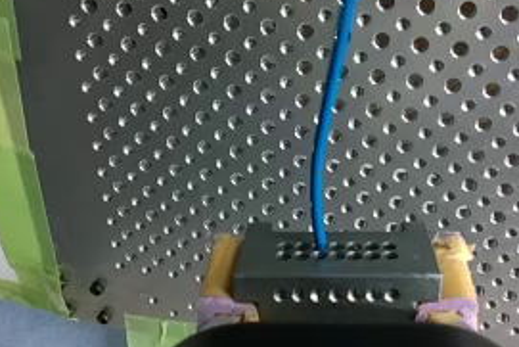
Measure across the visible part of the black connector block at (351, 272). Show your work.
Real size ≈ 4.0 cm
Edges: (232, 275), (438, 270)
Size in the image = sqrt((438 - 232)^2 + (275 - 270)^2) = 206 px
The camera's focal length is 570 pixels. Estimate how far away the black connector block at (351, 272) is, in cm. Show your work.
Depth = focal length * real size / size in the image = 570 * 4.0 / 206 = 11.1 cm
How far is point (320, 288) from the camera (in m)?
0.11
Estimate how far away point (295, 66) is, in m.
0.31
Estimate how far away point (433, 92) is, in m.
0.31
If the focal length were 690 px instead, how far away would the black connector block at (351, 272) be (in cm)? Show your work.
Depth = focal length * real size / size in the image = 690 * 4.0 / 206 = 13.4 cm
